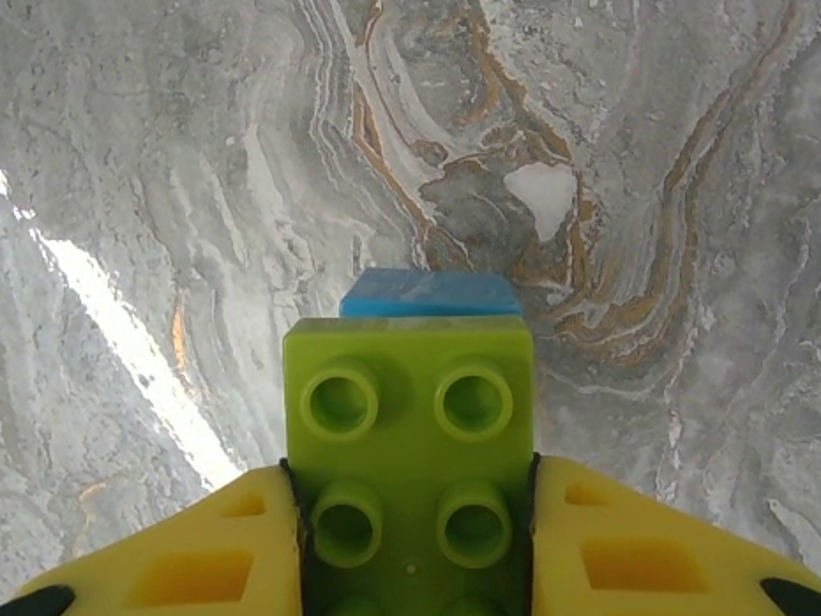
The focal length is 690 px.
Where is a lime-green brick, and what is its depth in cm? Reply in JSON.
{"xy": [408, 412], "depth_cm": 8.5}
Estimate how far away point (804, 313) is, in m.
0.191
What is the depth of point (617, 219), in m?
0.192
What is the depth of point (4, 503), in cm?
20.8
